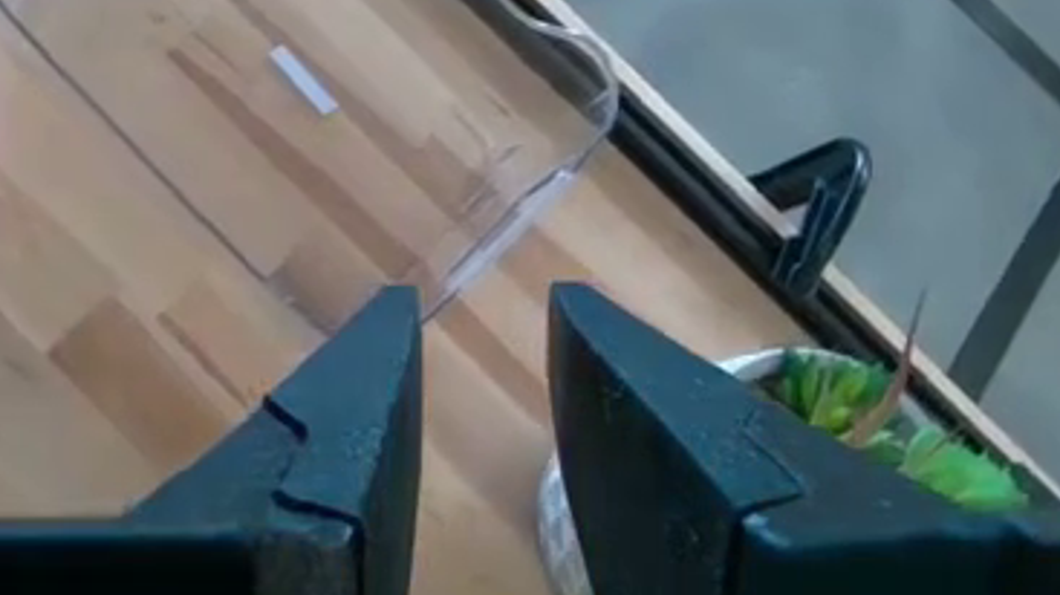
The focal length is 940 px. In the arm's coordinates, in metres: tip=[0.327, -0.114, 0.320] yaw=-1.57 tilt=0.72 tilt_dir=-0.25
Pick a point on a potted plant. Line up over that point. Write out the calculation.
Potted plant: pixel (844, 394)
Spot straight below the gripper: (270, 446)
Gap right in the image ≈ 0.196 m
Gap up in the image ≈ 0.014 m
Image right, in the arm's axes = (cos(yaw), sin(yaw)) = (cos(-1.57), sin(-1.57)) = (0.001, -1.000)
Image up, in the arm's axes = (-sin(yaw), cos(yaw)) = (1.000, 0.001)
Move = gap right * image right + gap up * image up = 0.196 * (0.001, -1.000) + 0.014 * (1.000, 0.001) = (0.014, -0.196) m
Goal = tip + move = (0.327, -0.114) + (0.014, -0.196) = (0.341, -0.310) m
Length of the move = sqrt(0.014^2 + (-0.196)^2) = 0.196 m
Lined up before moving (within 0.02 m)? 0.196 >= 0.02, so no
